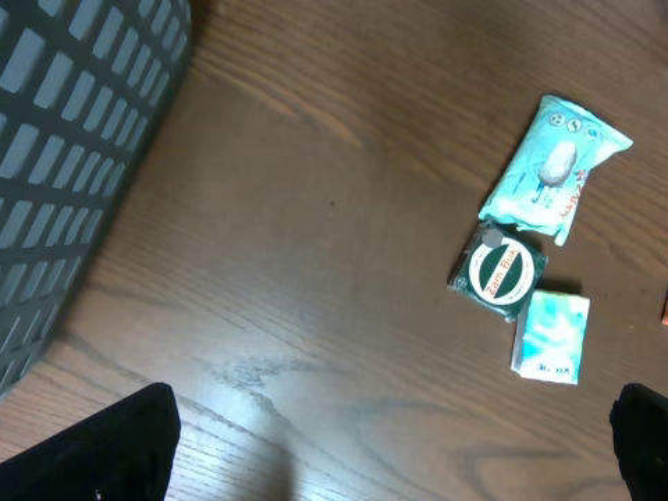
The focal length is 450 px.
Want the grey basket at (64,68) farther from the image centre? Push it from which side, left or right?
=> Right
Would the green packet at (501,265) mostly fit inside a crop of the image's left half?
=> No
